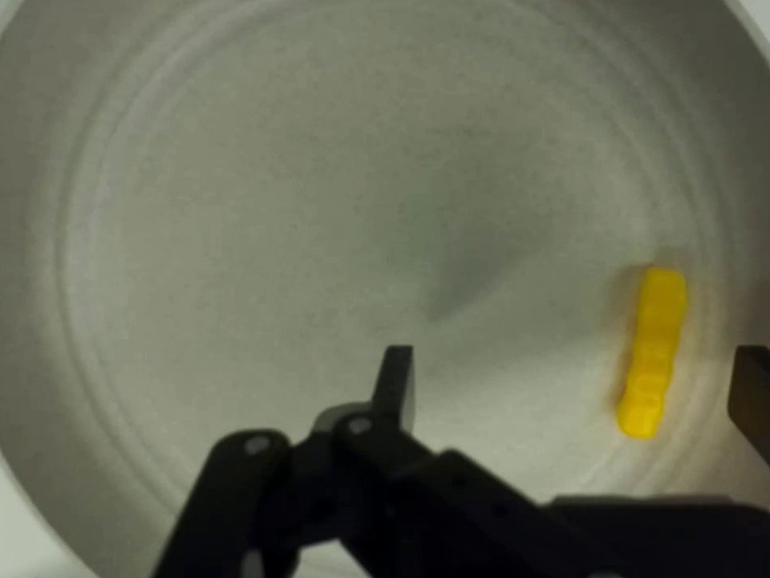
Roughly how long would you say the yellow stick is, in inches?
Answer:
I make the yellow stick about 2.1 inches.
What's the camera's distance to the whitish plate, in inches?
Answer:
About 7.5 inches.
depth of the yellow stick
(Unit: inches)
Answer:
Somewhere near 7.0 inches.
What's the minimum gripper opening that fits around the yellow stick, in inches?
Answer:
Probably around 0.5 inches.
